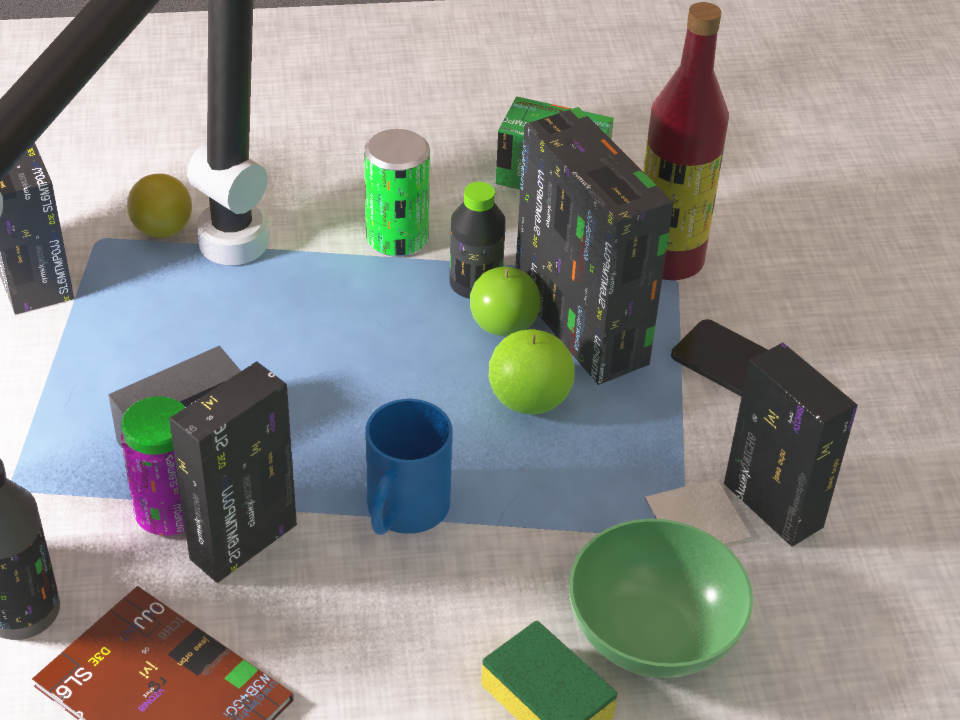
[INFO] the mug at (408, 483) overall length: 0.4 ft
